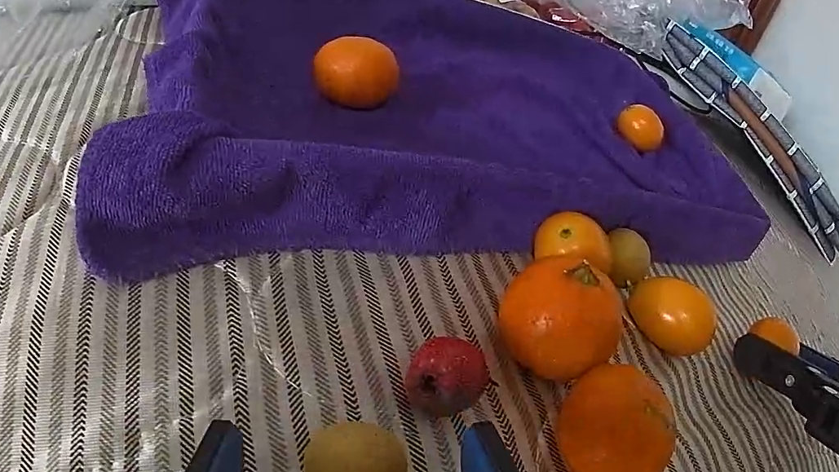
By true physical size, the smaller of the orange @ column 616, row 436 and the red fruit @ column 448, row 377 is the red fruit.
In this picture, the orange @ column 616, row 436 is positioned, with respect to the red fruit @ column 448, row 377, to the right.
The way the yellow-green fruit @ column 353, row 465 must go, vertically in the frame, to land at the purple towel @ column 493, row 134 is up.
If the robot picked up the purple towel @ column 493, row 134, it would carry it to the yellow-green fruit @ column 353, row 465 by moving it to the left in the frame.
